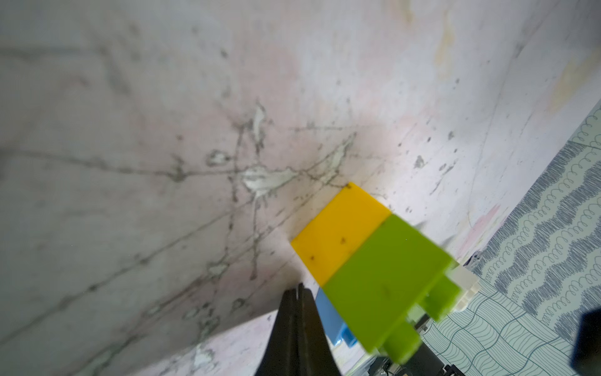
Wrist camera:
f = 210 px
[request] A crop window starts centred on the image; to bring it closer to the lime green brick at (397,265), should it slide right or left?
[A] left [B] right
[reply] B
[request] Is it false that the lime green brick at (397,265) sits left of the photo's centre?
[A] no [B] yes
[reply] B
